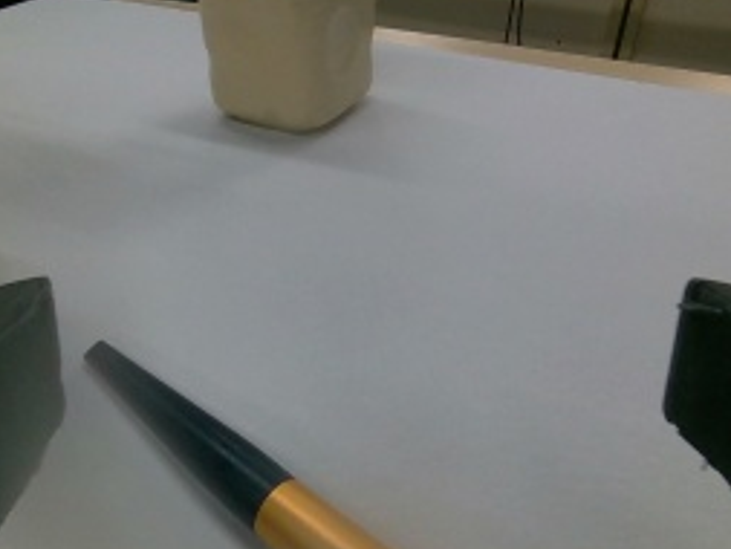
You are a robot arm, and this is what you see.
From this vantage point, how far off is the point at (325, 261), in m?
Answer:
About 0.262 m.
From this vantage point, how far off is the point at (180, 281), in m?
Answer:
About 0.249 m.
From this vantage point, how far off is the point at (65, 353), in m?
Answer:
About 0.215 m.
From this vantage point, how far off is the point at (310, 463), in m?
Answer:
About 0.183 m.
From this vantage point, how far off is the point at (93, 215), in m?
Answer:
About 0.288 m.
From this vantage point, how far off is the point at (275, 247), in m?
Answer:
About 0.269 m.
